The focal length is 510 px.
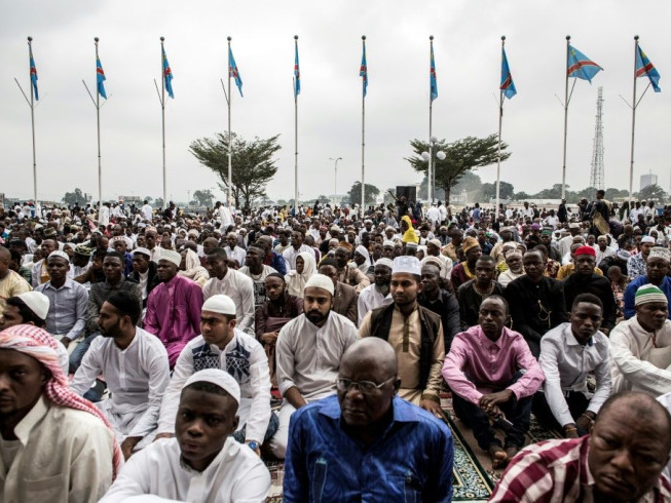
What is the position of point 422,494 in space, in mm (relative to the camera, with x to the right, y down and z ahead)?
(408, 1136, 2358)

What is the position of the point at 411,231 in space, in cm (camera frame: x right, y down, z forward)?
(181, -48, 1200)

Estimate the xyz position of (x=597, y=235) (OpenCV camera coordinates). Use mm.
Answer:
(7008, -426, 13452)

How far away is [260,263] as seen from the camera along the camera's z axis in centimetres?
734

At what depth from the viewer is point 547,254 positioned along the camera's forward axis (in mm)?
9534

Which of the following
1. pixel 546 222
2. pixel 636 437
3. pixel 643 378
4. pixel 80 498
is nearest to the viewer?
pixel 636 437

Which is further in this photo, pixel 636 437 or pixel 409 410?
pixel 409 410

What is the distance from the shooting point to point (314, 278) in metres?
4.57

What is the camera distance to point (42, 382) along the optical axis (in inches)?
88.5

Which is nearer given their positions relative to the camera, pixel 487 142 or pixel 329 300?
pixel 329 300

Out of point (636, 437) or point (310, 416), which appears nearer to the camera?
point (636, 437)

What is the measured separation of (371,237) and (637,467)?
9896mm

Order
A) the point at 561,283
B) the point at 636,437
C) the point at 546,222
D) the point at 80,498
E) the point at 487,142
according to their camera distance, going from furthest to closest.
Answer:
the point at 487,142
the point at 546,222
the point at 561,283
the point at 80,498
the point at 636,437

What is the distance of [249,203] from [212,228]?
2850 centimetres

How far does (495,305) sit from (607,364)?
1196 millimetres

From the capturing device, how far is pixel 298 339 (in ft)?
15.1

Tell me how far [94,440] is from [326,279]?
2.61 metres

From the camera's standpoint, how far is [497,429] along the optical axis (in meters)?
4.90

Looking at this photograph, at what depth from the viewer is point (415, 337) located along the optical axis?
4.51m

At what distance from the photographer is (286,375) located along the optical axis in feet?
15.0

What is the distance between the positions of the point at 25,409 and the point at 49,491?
366 millimetres

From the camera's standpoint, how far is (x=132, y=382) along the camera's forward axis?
416 centimetres

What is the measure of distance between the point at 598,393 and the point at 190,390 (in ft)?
12.2
